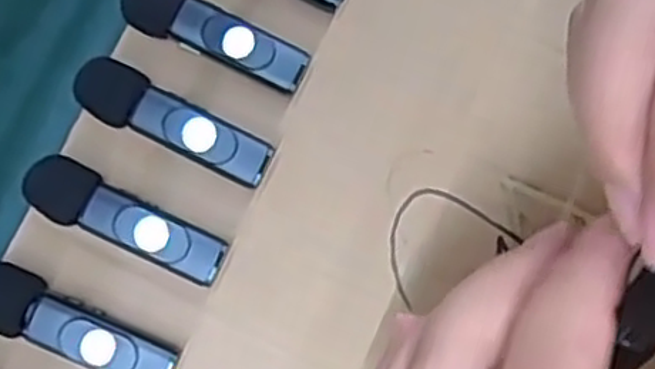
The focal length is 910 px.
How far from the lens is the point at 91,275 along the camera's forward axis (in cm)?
28.7

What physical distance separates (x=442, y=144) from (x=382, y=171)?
0.02 meters

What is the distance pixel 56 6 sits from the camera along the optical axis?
0.30m

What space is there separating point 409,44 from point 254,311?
99mm

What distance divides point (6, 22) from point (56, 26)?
0.02 meters

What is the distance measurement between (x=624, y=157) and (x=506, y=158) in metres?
0.11

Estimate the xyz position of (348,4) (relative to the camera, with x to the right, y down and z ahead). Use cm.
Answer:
(0.7, -6.0, 29.7)

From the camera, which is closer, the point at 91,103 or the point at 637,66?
the point at 637,66

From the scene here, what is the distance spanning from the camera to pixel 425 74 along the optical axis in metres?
0.29

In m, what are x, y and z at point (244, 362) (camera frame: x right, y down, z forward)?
(-0.026, 0.054, 0.285)

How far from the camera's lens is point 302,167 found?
0.953ft

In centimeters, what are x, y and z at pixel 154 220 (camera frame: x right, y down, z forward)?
(-5.2, 1.0, 27.5)

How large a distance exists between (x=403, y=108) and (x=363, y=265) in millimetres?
52

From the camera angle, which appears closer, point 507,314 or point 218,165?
point 507,314

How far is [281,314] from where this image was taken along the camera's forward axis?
28.7 cm

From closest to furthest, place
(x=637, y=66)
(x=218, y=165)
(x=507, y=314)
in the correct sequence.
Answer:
(x=637, y=66)
(x=507, y=314)
(x=218, y=165)

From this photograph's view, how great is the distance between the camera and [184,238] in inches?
10.88

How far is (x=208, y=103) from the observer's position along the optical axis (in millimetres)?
295

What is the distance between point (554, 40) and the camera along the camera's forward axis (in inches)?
11.62

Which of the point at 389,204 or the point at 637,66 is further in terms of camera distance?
the point at 389,204

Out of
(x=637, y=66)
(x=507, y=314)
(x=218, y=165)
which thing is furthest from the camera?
(x=218, y=165)

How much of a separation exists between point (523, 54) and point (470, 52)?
0.68 inches

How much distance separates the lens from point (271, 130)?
294 mm
